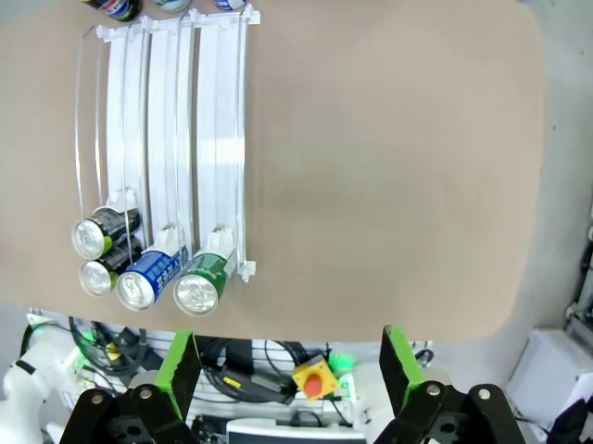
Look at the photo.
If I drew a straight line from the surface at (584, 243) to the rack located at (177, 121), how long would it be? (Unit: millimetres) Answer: Approx. 2042 mm.
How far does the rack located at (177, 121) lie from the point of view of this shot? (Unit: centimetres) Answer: Approx. 43.7 cm.
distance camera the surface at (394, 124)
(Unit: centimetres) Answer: Approx. 44.1 cm.
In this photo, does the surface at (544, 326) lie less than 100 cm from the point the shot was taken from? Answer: No.
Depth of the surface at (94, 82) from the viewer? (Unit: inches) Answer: Approx. 16.6 in.
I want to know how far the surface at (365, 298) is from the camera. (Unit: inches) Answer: Approx. 20.3 in.
